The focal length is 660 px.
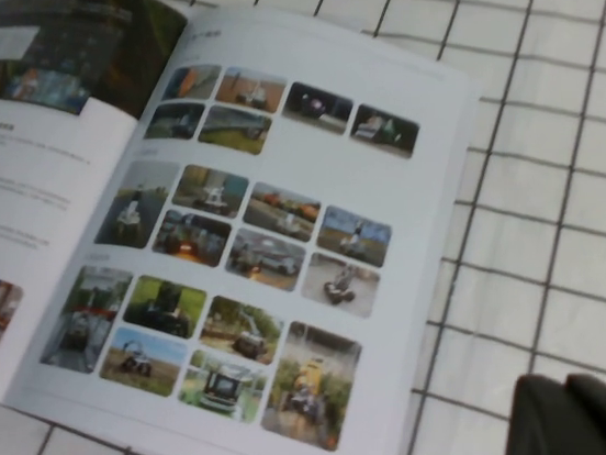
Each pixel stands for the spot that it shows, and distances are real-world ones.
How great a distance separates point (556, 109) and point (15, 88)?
34.8 cm

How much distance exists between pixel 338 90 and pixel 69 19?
0.20 m

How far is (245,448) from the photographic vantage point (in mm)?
323

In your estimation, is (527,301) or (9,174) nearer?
(527,301)

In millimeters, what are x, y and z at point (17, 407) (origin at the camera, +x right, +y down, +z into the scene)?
(-151, 95, 351)

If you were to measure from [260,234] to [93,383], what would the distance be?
0.382ft

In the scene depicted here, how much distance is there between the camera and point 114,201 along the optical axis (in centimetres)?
40.2

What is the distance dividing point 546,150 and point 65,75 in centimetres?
31.0

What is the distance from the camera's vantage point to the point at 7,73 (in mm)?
456

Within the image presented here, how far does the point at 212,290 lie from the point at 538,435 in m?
0.27

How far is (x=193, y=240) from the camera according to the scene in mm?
366

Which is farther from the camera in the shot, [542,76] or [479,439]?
[542,76]

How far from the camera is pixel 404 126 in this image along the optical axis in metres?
0.41

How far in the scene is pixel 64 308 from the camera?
37.4cm

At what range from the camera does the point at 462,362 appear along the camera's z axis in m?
0.35

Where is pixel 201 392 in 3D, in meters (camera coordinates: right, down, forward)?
(-0.051, 0.083, 0.331)

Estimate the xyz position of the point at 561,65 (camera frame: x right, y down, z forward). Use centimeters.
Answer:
(16.3, -10.2, 42.9)

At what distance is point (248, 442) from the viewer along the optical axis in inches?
12.76

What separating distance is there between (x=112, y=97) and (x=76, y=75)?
3.1 centimetres

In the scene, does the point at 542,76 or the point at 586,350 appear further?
the point at 542,76

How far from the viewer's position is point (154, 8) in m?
0.47
